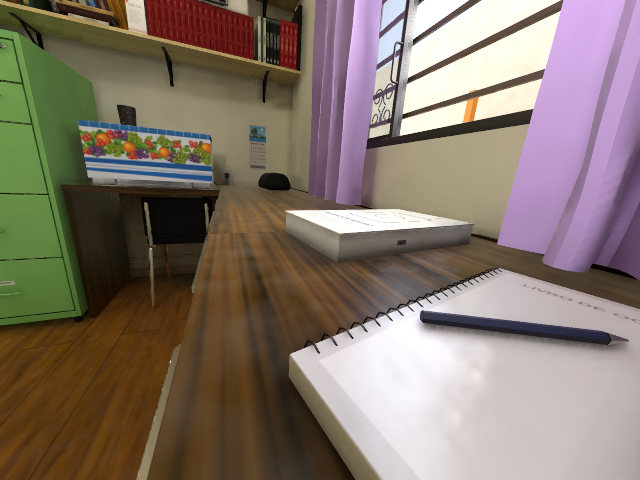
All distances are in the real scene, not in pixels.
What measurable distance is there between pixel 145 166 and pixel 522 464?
1.690 metres

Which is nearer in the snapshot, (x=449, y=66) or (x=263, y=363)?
(x=263, y=363)

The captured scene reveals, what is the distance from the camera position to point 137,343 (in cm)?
119.1

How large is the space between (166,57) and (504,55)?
4.294m

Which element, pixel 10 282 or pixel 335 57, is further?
pixel 10 282

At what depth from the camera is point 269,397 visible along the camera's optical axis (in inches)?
4.83

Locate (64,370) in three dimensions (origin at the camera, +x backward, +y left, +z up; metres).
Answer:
(-1.011, 1.102, -0.563)

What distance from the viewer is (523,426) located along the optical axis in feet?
0.328

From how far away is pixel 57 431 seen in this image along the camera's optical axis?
78.2 cm

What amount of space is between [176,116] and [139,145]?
59.6cm

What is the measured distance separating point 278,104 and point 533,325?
2.203 m

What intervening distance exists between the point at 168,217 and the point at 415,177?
1.408m

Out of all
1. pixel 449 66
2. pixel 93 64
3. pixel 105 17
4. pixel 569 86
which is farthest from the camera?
pixel 449 66

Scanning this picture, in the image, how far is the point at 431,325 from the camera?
167 millimetres

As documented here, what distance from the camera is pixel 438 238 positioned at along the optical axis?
0.426 meters

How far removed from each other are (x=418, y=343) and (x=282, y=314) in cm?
10.6

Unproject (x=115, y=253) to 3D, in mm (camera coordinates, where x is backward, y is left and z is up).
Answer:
(-1632, 1425, -94)

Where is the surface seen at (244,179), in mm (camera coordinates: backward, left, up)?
(-2006, 647, 518)

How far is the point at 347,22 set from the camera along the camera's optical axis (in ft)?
2.877

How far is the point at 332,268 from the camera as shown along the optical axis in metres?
0.304

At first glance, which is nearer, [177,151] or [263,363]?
[263,363]

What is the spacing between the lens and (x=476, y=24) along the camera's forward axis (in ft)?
12.061

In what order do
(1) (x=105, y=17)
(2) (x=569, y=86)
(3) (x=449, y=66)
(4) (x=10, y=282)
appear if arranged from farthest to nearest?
(3) (x=449, y=66)
(1) (x=105, y=17)
(4) (x=10, y=282)
(2) (x=569, y=86)
